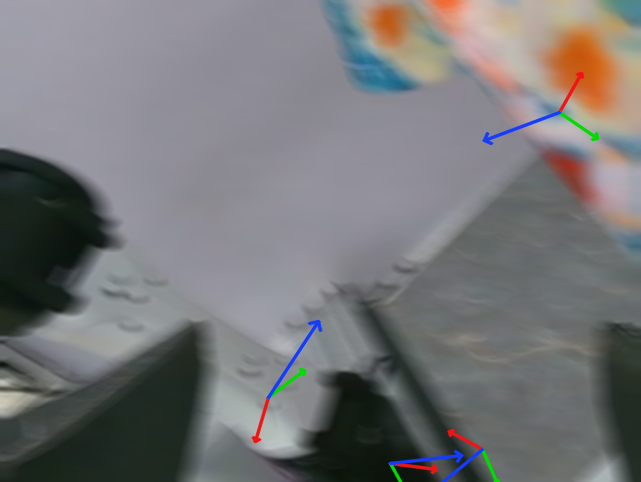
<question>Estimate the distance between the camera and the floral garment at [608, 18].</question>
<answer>~138 millimeters</answer>
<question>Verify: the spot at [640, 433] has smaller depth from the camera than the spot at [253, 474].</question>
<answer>yes</answer>
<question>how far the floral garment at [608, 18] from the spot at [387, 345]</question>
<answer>~622 millimeters</answer>
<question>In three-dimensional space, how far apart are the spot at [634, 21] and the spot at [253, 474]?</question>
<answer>~700 millimeters</answer>
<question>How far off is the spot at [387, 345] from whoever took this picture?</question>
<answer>~739 millimeters</answer>
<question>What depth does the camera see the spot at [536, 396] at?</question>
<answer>~567 millimeters</answer>
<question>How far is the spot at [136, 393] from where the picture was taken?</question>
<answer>~115 millimeters</answer>
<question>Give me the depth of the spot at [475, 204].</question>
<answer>~802 millimeters</answer>
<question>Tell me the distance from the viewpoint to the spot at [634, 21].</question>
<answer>~137 millimeters</answer>
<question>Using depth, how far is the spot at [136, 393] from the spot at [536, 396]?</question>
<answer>~512 millimeters</answer>
